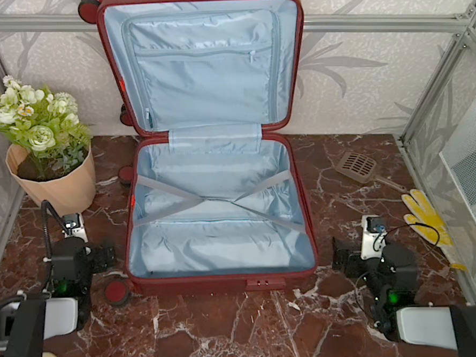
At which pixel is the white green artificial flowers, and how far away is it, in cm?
(65, 141), 96.6 cm
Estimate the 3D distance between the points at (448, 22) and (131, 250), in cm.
93.2
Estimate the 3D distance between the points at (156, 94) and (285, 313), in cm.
60.3
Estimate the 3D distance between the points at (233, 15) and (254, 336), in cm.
68.1
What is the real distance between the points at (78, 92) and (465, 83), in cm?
104.5
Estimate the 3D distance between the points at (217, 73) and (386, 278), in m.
0.571
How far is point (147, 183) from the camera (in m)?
0.993
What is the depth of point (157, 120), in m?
1.069
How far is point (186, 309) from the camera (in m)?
0.889
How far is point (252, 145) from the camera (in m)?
1.103
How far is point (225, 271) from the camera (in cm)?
93.7
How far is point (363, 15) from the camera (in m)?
0.975
